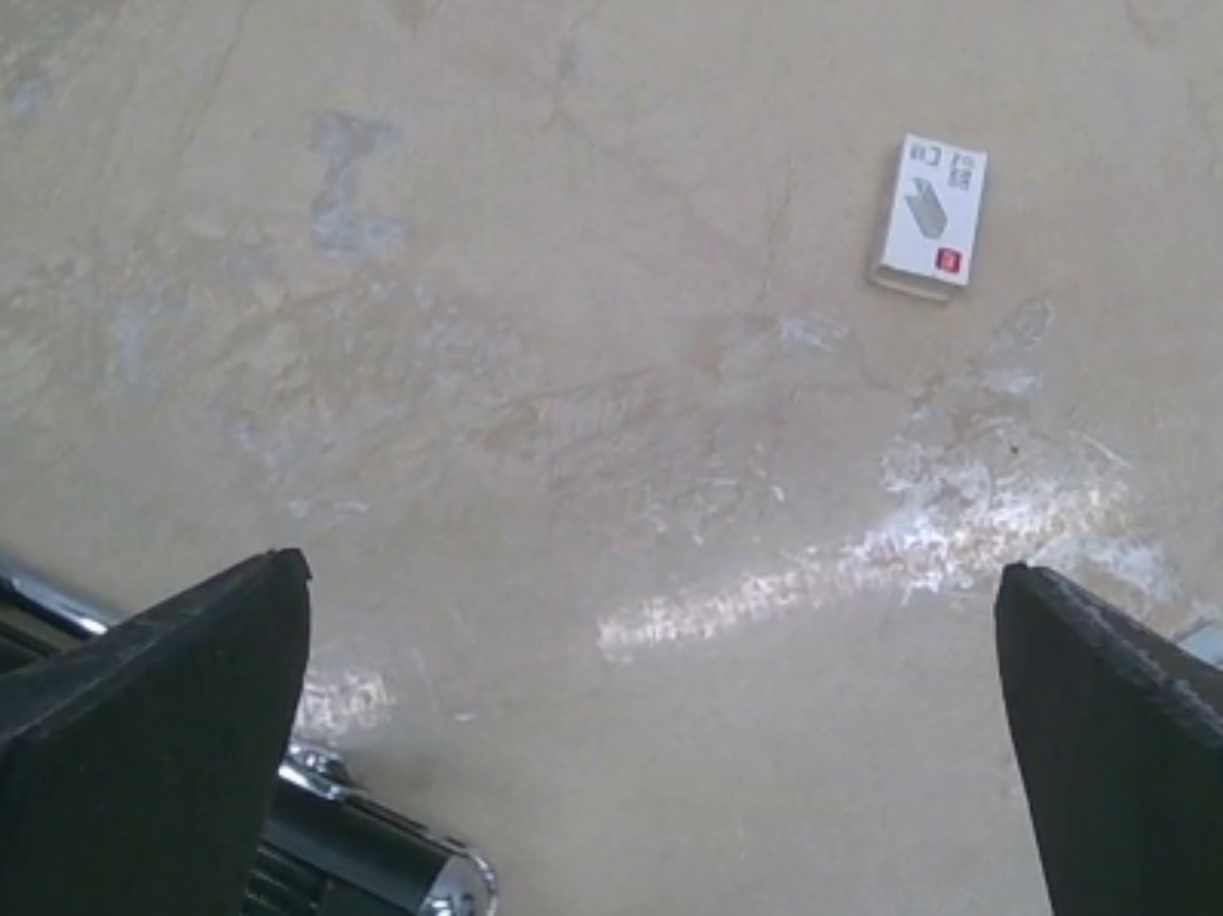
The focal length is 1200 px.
Question: Tell me how wide the small white box at (x=939, y=179) is. In cm, please. Tell me briefly.
Answer: Around 3.1 centimetres across.

